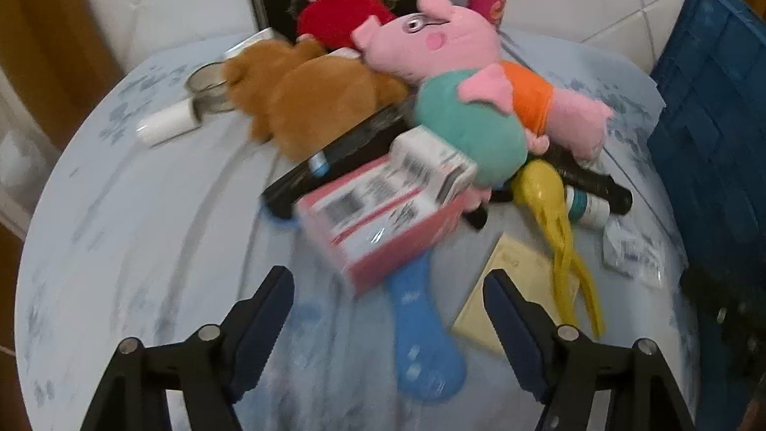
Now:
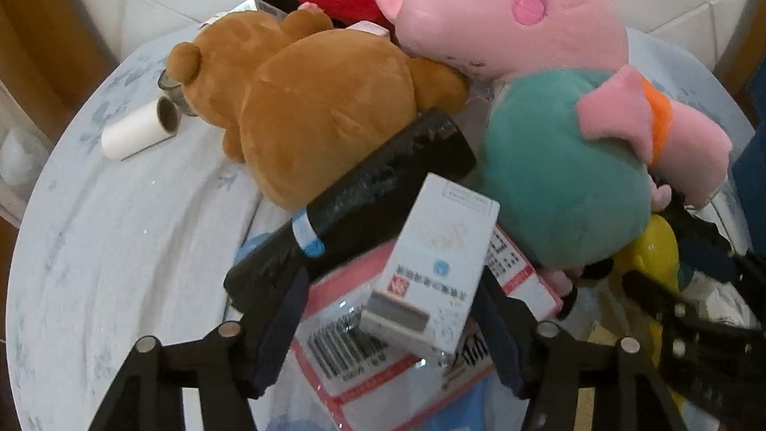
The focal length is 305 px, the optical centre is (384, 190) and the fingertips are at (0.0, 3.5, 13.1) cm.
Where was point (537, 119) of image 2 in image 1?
[438, 96]
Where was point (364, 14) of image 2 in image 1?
[344, 42]
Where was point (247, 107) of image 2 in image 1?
[279, 99]
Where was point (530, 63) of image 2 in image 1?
[436, 70]
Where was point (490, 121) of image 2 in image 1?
[416, 103]
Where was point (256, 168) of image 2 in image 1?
[282, 135]
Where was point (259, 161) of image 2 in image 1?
[285, 130]
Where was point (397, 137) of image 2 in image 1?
[368, 119]
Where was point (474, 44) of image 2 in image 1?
[407, 63]
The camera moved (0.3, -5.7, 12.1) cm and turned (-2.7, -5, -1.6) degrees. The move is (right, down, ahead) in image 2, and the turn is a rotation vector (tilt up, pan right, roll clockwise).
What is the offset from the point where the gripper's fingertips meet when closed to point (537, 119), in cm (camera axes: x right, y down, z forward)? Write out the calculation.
In image 1: (438, 96)
Lens distortion: too large to triangulate
Depth by eye ~ 11.4 cm
Right of the camera ~ 6.4 cm
Down from the camera ~ -3.0 cm
From the fingertips = (right, down, depth) - fingertips = (6.4, -3.0, 11.4) - (0.0, 3.5, 13.1) = (6.4, -6.5, -1.7) cm
Is that point where the fingertips would close? no
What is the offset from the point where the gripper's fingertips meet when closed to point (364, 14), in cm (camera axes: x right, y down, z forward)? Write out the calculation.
In image 1: (344, 42)
Lens distortion: too large to triangulate
Depth by eye ~ 21.7 cm
Right of the camera ~ -1.6 cm
Down from the camera ~ -14.3 cm
From the fingertips = (right, down, depth) - fingertips = (-1.6, -14.3, 21.7) - (0.0, 3.5, 13.1) = (-1.6, -17.8, 8.6) cm
Is that point where the fingertips would close? no
